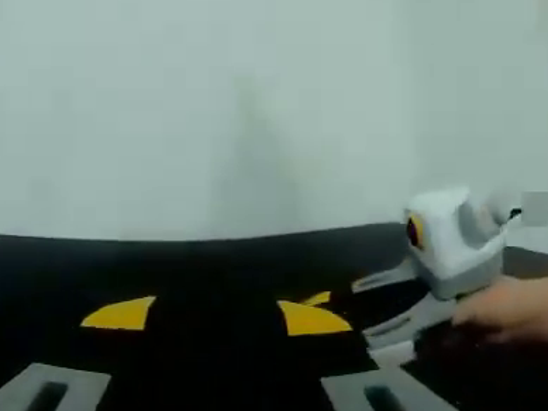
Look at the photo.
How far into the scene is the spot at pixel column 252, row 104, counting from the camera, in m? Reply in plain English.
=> The camera is 0.546 m from the spot at pixel column 252, row 104.
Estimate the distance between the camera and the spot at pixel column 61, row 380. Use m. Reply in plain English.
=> I'd estimate 0.048 m.
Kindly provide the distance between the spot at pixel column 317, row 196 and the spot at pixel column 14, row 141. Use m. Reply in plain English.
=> It's about 0.614 m.
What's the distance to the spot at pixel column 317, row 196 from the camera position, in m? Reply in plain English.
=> Looks like 0.670 m.
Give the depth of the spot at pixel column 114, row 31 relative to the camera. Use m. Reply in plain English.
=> It's 0.385 m away.
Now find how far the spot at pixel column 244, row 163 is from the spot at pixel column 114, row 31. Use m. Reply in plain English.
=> Somewhere around 0.342 m.
